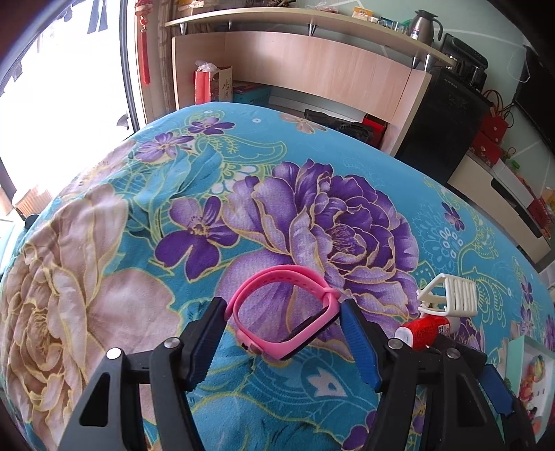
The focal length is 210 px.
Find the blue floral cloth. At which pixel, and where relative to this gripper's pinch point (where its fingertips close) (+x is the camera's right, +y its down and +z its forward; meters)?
(312,146), offset (0.041, -0.165, 0.129)

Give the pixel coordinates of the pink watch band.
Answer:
(283,312)

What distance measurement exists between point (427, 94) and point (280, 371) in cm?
119.2

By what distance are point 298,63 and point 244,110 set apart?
1.079 m

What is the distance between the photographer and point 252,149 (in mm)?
236

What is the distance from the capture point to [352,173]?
0.236 metres

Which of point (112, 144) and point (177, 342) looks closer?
point (177, 342)

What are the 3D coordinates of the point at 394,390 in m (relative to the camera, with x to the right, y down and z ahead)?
(0.035, 0.045, 0.048)

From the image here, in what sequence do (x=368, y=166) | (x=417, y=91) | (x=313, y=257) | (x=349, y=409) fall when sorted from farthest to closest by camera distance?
(x=417, y=91), (x=368, y=166), (x=313, y=257), (x=349, y=409)

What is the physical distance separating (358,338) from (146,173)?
0.239 m

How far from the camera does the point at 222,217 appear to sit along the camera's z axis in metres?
0.171

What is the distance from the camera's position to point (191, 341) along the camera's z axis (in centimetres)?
7.4

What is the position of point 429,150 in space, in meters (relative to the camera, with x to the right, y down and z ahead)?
(0.793, -0.505, 0.862)

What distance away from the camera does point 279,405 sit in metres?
0.103

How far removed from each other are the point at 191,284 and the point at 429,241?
0.769 ft

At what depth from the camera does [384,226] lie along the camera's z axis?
7.75 inches

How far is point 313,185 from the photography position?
0.700 feet

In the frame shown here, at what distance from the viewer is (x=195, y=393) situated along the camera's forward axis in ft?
0.323

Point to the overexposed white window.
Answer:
(52, 104)

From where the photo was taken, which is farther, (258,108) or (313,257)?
(258,108)
